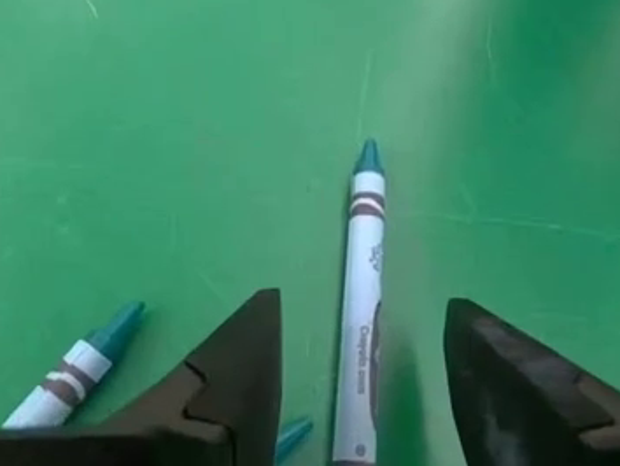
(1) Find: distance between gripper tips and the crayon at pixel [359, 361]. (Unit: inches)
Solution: 0.6 inches
